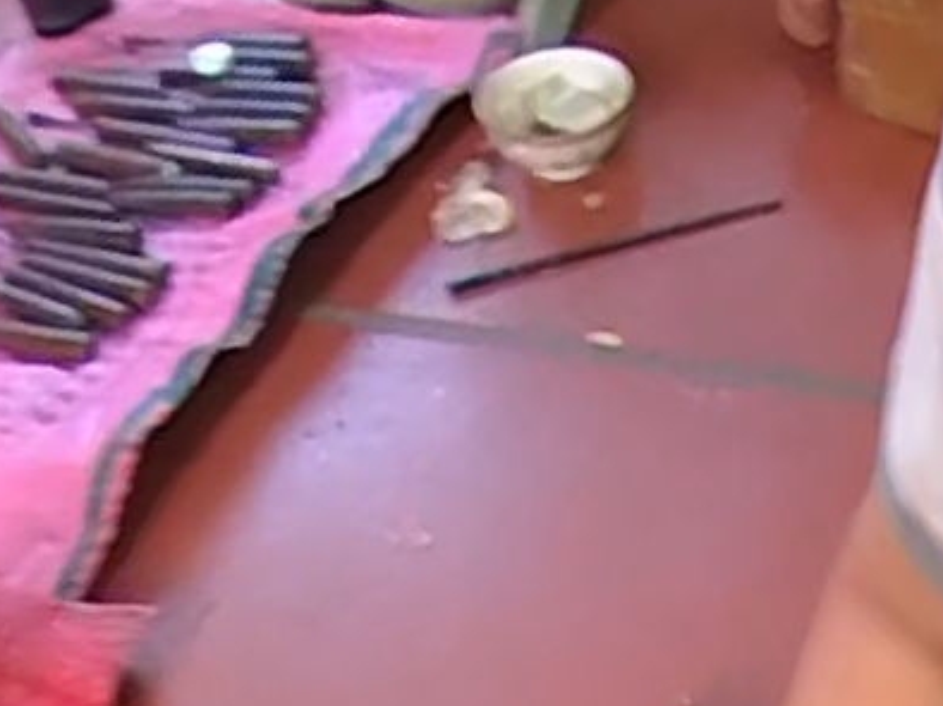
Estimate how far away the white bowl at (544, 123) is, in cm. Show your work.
Edge pixels: (471, 93), (636, 93)
Actual span ≈ 11.6 cm
Apparent span = 636 - 471 = 165 px
Focal length ≈ 1550 px
Depth = focal length * actual span / apparent span = 1550 * 11.6 / 165 = 109.0 cm
